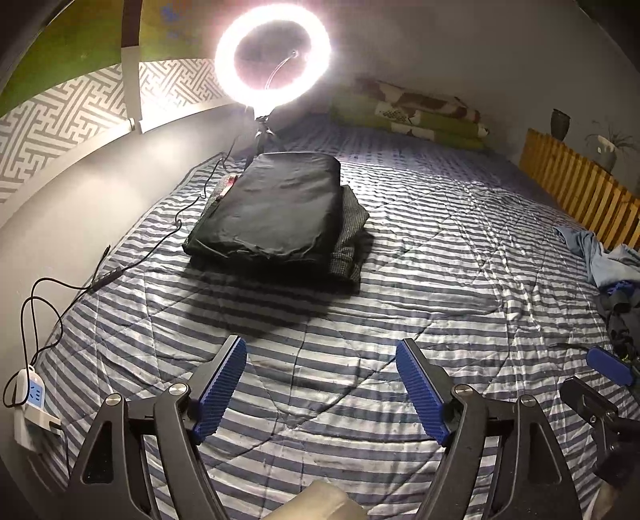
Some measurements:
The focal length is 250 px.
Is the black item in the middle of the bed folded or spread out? The black item is folded.
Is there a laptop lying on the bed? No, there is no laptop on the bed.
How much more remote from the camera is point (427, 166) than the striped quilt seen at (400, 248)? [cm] 33.0
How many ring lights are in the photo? One ring light.
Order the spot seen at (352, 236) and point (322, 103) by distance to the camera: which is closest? spot seen at (352, 236)
